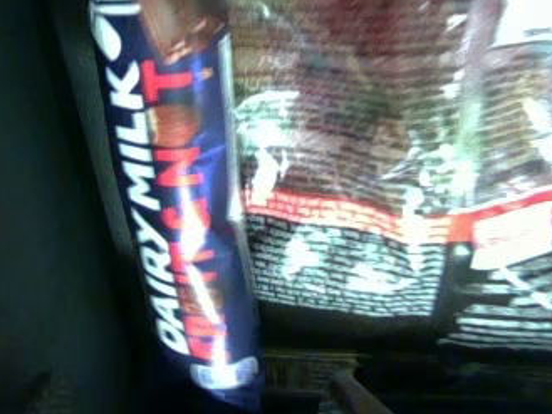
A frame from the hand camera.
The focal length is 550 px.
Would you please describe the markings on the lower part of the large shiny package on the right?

It has a red band running across it, with rows of pale, blurry print on a dark background below.

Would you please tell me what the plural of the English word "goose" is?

The plural of "goose" is "geese".

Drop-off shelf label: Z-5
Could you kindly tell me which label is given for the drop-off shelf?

Z-5

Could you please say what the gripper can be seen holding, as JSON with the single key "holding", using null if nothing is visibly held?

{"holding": null}

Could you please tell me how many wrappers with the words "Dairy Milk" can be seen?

Just one

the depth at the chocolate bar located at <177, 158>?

About 10.8 centimetres

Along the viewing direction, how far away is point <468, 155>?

About 12.0 centimetres

